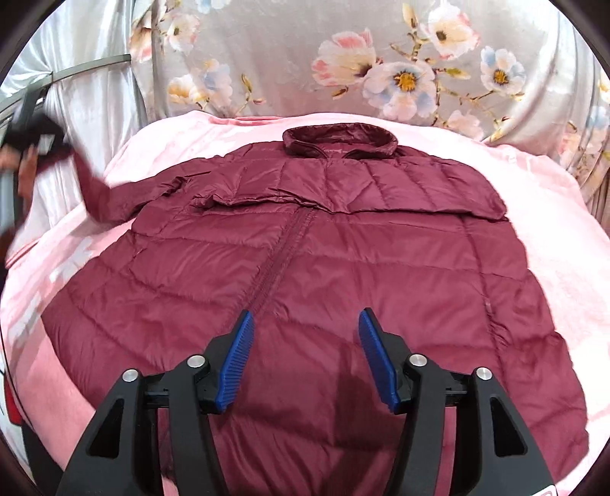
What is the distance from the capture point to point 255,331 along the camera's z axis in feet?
0.45

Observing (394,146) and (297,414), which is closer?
(297,414)

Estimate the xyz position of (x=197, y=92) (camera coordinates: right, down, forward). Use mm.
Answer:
(-382, -574, 612)

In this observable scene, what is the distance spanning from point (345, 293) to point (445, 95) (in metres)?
0.68

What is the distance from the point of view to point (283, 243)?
21.2 centimetres

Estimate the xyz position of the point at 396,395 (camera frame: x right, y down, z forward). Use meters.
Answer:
(0.028, 0.044, 0.061)

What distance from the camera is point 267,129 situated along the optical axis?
599 millimetres

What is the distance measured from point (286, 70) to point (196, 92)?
0.34 meters

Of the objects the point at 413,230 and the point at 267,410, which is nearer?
the point at 267,410

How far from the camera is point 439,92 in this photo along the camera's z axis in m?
0.47

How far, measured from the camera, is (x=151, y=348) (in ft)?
0.39

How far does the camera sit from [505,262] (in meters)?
0.16

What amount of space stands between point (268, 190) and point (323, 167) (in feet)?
0.34

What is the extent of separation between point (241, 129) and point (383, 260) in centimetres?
66.9

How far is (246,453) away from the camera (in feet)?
0.25

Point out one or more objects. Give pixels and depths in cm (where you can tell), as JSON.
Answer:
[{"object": "collar", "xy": [339, 140], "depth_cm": 46.2}, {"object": "pink blanket", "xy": [553, 198]}, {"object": "maroon puffer jacket", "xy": [305, 267], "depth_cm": 18.4}, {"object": "zipper", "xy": [282, 260], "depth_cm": 19.4}]

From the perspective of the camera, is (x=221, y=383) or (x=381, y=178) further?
(x=381, y=178)

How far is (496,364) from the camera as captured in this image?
0.10m
